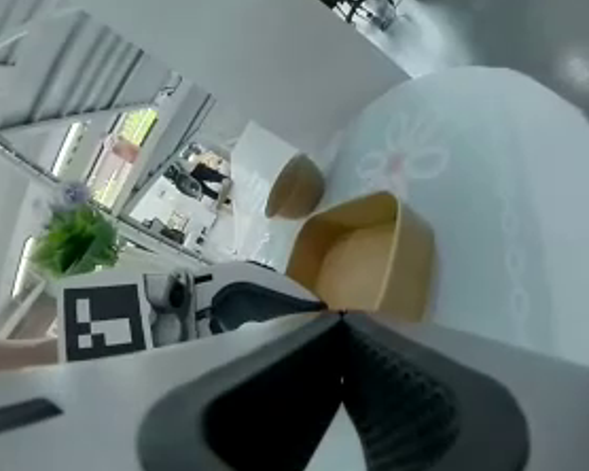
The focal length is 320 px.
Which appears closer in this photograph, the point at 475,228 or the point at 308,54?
the point at 475,228

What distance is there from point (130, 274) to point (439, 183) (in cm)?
26.1

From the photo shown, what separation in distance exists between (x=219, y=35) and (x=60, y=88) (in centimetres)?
83.7

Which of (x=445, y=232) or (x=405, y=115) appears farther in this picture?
(x=405, y=115)

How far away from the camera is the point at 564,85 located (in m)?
0.652

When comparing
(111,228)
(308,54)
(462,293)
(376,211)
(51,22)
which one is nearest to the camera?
(462,293)

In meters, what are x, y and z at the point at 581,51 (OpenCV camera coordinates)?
(0.838, -0.489, 0.604)

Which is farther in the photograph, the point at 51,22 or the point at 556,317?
the point at 51,22

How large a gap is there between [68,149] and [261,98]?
4352 millimetres

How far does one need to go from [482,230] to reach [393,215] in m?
0.092

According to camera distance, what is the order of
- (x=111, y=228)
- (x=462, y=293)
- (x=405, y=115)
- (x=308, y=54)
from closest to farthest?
(x=462, y=293)
(x=405, y=115)
(x=111, y=228)
(x=308, y=54)

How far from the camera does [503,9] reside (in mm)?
939

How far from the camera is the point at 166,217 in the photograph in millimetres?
4849

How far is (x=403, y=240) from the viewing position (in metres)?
0.212

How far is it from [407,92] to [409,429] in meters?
0.384

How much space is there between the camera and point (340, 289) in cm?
32.6

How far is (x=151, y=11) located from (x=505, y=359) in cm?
59.5

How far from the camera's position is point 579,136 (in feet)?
0.496

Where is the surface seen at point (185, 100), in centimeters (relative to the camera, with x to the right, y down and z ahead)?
(-29.6, -33.8, 77.8)

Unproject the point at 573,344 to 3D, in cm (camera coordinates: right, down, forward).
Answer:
(13.6, 6.4, 12.9)

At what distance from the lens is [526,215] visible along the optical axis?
0.578 feet

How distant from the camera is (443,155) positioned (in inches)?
10.47

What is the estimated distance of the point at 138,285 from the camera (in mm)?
236
